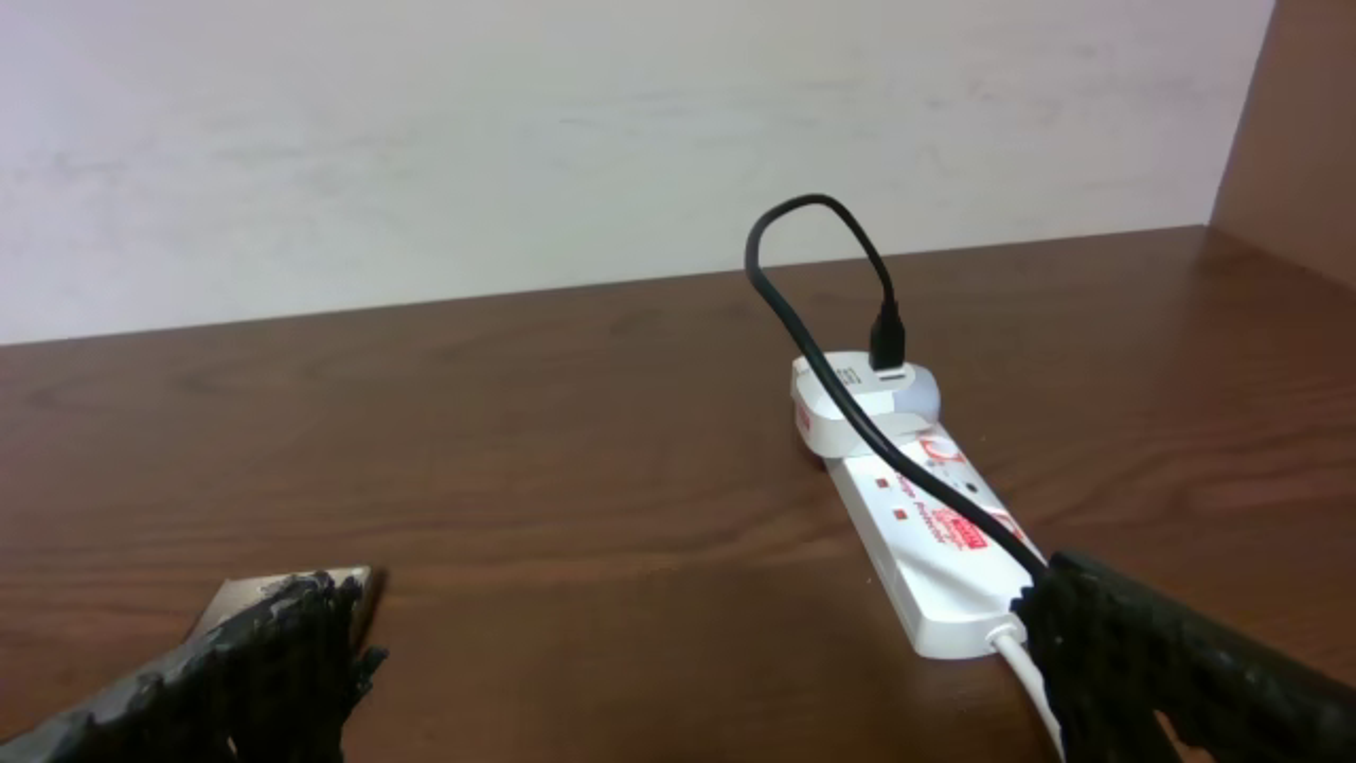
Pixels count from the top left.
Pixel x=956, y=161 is 7.9 cm above the table.
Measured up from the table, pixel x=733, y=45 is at 18.4 cm.
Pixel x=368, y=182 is 10.8 cm above the table.
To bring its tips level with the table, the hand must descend 16.5 cm.
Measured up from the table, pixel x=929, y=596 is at 2.3 cm.
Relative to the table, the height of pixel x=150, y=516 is 0.0 cm.
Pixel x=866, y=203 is 4.9 cm above the table.
